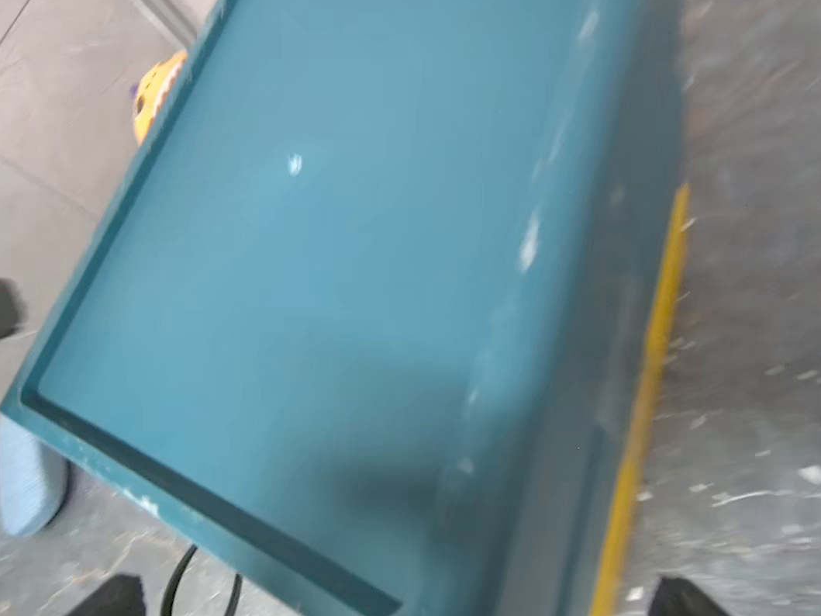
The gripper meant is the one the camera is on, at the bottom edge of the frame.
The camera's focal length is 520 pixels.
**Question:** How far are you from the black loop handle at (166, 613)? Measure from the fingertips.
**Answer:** 380 millimeters.

